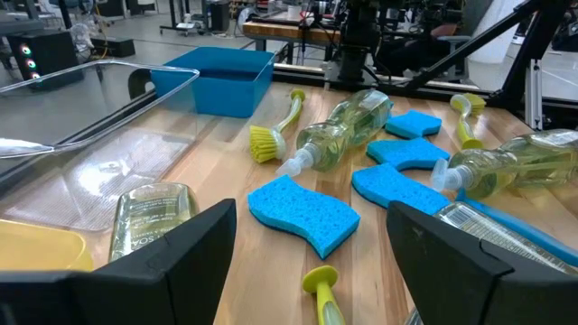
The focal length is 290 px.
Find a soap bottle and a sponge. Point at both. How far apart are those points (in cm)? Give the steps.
Soap bottle: at (157, 206), depth ~ 21.8 cm
Sponge: at (292, 208), depth ~ 30.1 cm
Gap across the image ~ 10.2 cm
Depth gap = 30.1 - 21.8 = 8.3 cm
Straight-line distance = sqrt(gap across the image**2 + depth gap**2) = sqrt(10.2**2 + 8.3**2) = 13.2 cm
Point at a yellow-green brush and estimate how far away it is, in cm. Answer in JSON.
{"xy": [267, 141], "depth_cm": 39.8}
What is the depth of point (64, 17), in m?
3.42
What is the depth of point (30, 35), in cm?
266.6
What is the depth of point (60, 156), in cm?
22.9
